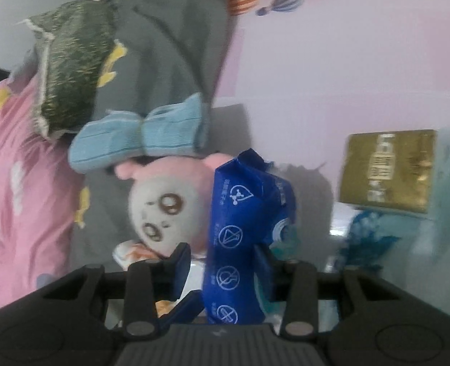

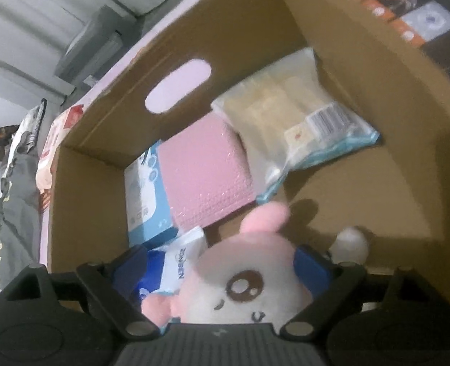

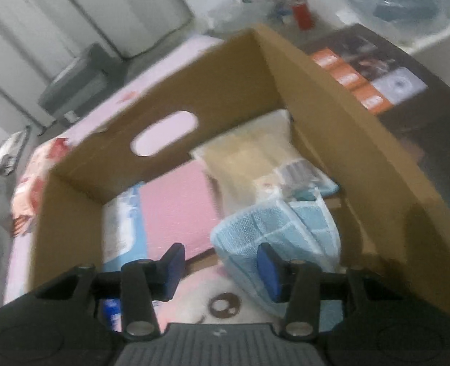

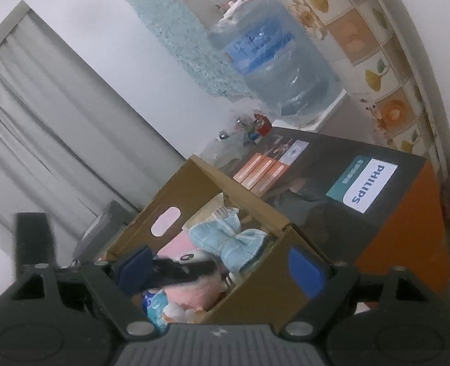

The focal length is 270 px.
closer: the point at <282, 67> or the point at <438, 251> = the point at <438, 251>
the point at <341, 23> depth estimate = 0.413 meters
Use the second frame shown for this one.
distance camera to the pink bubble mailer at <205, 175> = 0.239 meters
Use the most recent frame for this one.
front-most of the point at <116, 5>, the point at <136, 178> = the point at <116, 5>
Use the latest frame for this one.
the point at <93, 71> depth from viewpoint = 2.189 meters
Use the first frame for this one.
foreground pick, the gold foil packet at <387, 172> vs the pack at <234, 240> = the pack
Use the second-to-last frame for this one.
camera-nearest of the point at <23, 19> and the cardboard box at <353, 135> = the cardboard box at <353, 135>
